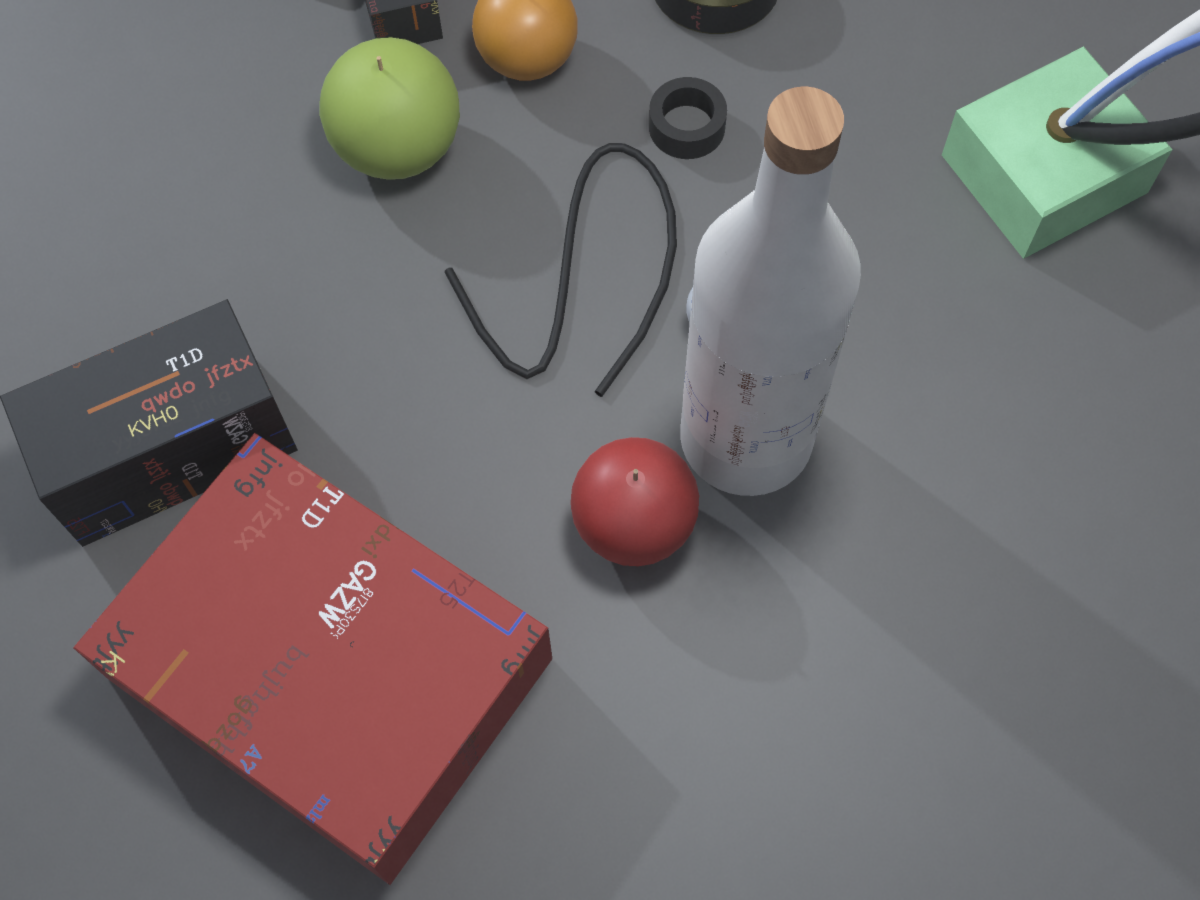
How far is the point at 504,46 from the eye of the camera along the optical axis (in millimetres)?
941

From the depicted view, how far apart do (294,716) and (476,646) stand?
95 mm

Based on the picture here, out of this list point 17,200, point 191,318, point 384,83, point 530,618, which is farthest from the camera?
point 17,200

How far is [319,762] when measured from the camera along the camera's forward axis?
0.75 metres

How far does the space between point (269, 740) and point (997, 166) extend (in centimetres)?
51.8

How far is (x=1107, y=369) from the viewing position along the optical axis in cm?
89.9

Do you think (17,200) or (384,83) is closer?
(384,83)

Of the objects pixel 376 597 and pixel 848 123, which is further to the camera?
pixel 848 123

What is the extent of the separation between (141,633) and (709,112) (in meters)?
0.47

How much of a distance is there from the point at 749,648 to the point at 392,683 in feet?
0.64

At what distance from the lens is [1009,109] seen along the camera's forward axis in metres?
0.91

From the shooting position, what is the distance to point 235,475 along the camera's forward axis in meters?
0.81

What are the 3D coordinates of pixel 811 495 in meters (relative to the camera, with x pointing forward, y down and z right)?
(0.869, 0.025, 0.118)

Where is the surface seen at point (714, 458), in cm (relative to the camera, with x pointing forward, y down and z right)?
(83.9, 0.5, 6.2)

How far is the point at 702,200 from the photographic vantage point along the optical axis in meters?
0.95

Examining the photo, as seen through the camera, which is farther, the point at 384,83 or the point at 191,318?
the point at 384,83

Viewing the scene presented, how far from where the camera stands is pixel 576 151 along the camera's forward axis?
96.3 centimetres

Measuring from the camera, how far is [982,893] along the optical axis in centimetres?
78.2

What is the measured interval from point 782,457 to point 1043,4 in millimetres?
391

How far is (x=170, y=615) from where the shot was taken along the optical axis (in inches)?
30.86

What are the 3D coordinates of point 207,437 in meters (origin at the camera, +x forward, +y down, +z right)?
(0.822, -0.007, -0.208)

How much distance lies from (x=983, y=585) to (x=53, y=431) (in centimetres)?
50.2

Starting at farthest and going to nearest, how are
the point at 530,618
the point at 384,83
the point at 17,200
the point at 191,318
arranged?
the point at 17,200 → the point at 384,83 → the point at 191,318 → the point at 530,618
